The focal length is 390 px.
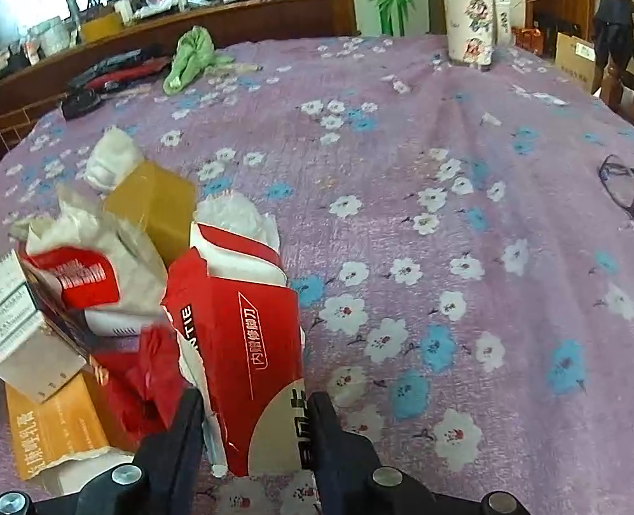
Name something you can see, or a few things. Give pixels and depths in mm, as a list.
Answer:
- tan box (152, 205): 189 mm
- orange box (56, 427): 129 mm

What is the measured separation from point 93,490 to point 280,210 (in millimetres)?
225

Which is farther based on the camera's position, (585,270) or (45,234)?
(585,270)

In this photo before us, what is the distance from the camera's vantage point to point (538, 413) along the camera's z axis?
143 millimetres

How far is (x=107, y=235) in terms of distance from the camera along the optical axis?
0.151 meters

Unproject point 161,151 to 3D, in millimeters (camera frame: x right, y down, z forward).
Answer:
(-150, -109, 358)

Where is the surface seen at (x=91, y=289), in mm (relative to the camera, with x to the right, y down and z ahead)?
(-105, 13, 161)

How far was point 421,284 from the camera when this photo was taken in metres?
0.208

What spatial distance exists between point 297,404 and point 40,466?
0.117m

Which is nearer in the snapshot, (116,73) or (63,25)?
(116,73)

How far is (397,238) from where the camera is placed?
0.238m

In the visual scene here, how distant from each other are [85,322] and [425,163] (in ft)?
0.869

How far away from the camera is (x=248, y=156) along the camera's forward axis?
332 millimetres

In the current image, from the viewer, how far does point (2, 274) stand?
0.152 metres

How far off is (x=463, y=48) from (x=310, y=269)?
18.94 inches

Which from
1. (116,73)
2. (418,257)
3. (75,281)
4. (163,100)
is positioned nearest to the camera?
(75,281)

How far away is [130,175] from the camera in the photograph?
20.9 cm

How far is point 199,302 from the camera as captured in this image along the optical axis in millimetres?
111
